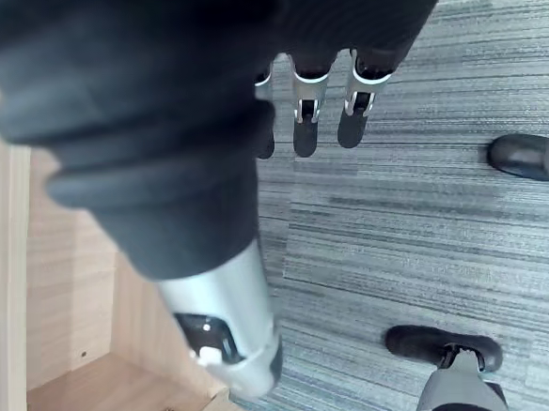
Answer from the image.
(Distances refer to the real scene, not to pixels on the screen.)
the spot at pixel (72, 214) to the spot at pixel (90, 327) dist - 30.2 centimetres
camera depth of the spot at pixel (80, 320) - 69.8 centimetres
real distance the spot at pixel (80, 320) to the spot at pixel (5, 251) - 52.0 centimetres
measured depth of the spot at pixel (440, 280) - 53.4 centimetres
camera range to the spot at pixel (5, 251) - 28.7 centimetres
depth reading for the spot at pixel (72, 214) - 66.5 centimetres
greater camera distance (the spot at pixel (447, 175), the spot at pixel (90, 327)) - the spot at pixel (90, 327)
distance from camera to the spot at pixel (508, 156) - 46.7 centimetres
